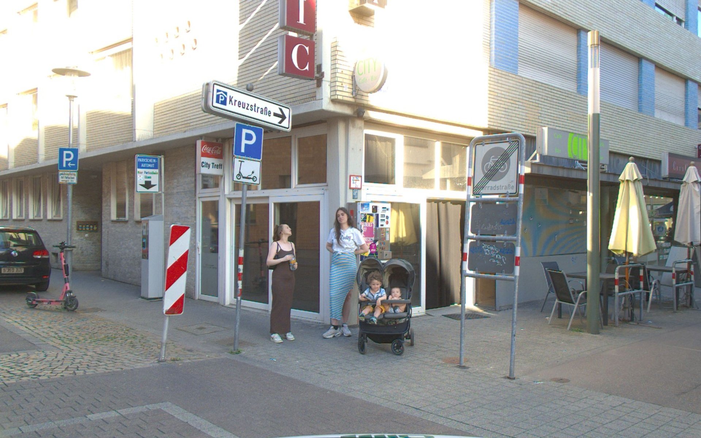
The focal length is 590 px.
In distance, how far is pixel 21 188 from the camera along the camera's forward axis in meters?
22.5

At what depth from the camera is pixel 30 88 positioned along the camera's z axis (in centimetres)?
2029

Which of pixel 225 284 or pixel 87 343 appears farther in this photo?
pixel 225 284

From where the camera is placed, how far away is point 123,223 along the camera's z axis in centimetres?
1540

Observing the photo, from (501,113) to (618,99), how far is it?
18.1 feet

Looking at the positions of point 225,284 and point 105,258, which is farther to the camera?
point 105,258

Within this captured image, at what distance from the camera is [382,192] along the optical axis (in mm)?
9541

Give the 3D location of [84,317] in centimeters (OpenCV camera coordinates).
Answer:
(-481, 172, 1043)

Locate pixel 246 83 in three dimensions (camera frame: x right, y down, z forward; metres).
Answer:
(-1.95, -2.25, 10.51)

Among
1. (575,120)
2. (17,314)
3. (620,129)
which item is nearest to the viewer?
(17,314)

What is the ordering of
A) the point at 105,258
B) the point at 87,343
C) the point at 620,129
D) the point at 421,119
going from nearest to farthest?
the point at 87,343, the point at 421,119, the point at 620,129, the point at 105,258

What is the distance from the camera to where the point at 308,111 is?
28.2ft

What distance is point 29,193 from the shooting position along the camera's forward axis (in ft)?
69.6

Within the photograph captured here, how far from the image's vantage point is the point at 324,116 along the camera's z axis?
29.2ft

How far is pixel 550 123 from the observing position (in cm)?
1227

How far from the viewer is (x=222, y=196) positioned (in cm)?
1139

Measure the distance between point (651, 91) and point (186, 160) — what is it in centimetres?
1230

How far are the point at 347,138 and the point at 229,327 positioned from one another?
335 cm

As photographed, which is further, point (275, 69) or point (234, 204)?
point (234, 204)

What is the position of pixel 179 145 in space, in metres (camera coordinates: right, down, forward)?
(-3.69, -1.39, 12.30)

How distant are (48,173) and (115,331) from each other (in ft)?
42.9

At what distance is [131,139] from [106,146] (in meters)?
1.04

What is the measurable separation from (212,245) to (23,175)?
37.7 ft
